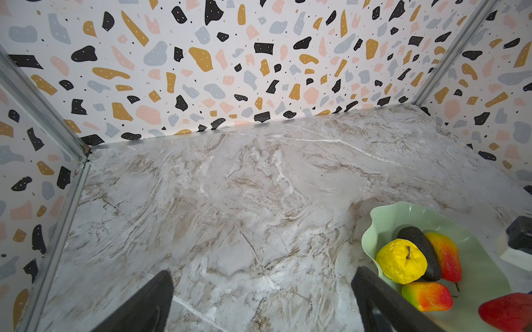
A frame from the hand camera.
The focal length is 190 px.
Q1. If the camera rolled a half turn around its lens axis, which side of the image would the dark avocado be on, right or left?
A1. left

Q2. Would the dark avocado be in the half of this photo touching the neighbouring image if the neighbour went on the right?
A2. yes

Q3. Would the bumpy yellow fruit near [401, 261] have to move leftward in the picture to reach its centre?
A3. yes

